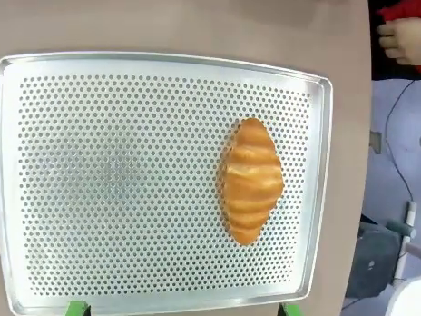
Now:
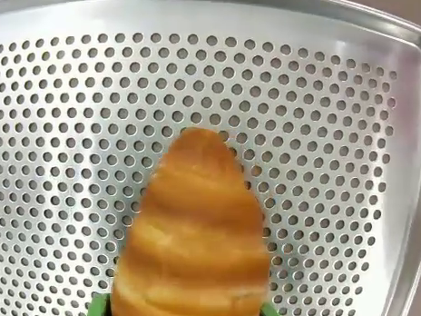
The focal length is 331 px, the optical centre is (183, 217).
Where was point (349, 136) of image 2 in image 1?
[292, 120]
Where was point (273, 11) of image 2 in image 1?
[265, 73]
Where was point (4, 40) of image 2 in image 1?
[154, 74]
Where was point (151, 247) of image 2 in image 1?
[242, 155]
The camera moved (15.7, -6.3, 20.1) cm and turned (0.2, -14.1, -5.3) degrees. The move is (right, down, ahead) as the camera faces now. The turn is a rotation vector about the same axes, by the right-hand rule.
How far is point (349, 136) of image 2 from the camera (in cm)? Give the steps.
Same point in image 1: (292, 120)
Lens distortion: too large to triangulate
Depth by eye: about 13.8 cm
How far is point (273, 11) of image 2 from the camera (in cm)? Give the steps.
Same point in image 1: (265, 73)
Lens distortion: too large to triangulate
Depth by eye: about 12.4 cm
